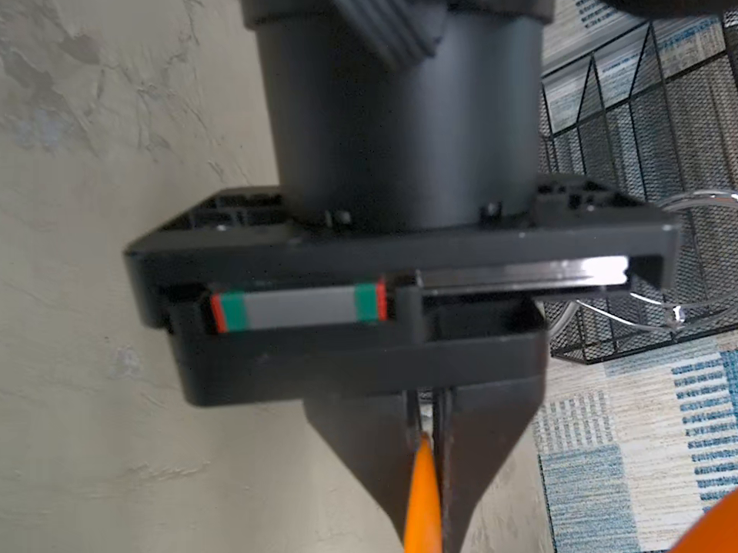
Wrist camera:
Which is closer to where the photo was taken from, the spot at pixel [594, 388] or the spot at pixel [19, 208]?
The spot at pixel [19, 208]
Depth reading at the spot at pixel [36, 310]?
252 millimeters
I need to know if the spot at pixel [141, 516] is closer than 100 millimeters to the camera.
No
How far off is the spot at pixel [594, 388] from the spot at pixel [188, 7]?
581 millimeters
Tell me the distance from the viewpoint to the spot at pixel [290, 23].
94 millimeters
